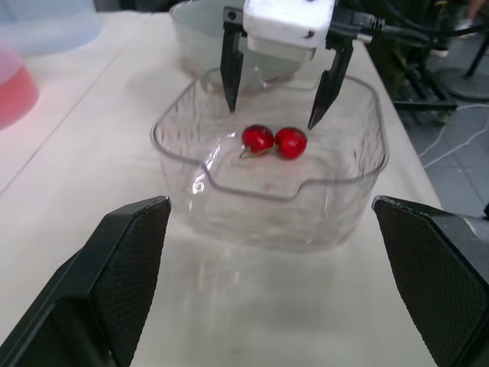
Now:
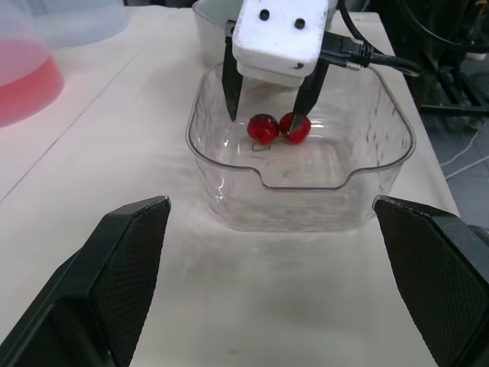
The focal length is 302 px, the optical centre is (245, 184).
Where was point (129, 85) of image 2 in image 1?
[107, 93]
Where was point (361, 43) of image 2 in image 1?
moved
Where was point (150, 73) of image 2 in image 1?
[127, 80]
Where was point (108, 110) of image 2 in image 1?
[88, 119]
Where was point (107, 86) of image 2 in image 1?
[84, 95]
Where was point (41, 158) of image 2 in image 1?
[20, 171]
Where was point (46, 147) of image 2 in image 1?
[25, 160]
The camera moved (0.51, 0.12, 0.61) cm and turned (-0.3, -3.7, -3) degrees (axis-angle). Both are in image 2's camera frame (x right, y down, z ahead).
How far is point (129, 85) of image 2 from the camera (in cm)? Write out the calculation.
In image 1: (107, 93)
Lens distortion: small
With the camera's turn undone = (107, 93) rotated by (0.3, 3.7, 3) degrees = (135, 87)
Parallax in x = 135 - 129 = 6 px, too small to triangulate
Depth: about 40.8 cm
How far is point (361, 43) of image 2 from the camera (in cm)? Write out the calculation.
In image 1: it moved, so can't triangulate
Depth: about 17.2 cm
